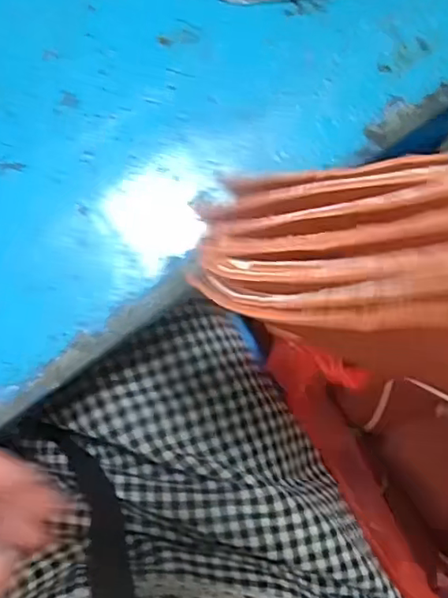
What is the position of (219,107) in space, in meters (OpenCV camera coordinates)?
(-0.002, -0.095, 0.283)

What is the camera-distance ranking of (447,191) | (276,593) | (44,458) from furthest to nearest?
1. (44,458)
2. (276,593)
3. (447,191)

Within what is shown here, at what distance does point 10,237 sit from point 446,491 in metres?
0.621

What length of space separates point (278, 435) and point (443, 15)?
0.915 feet

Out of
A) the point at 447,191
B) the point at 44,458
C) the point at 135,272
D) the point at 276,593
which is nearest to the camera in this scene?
the point at 447,191

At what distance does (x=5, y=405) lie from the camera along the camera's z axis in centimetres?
25.6

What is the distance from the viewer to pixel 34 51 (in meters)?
0.274

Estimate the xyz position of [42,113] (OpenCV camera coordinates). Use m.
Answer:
(-0.087, -0.089, 0.271)

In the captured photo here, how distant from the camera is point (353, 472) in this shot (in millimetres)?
529

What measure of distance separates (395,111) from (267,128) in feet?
0.224

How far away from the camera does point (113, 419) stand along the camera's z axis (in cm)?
36.0

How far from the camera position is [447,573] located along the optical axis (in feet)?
2.081

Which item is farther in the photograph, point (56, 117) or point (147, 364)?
point (147, 364)

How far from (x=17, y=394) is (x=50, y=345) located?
0.086 feet

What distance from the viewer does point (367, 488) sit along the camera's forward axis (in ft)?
1.729

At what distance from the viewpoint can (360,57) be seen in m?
0.296

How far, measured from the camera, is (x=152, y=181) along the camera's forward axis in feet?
0.903

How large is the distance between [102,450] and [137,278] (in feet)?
0.579

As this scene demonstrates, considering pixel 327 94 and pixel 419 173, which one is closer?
pixel 419 173

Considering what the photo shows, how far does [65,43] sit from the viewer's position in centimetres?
27.6

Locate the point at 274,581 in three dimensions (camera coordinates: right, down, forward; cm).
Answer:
(3.0, 16.7, 34.7)

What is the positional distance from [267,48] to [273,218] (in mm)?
159

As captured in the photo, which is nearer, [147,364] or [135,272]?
[135,272]
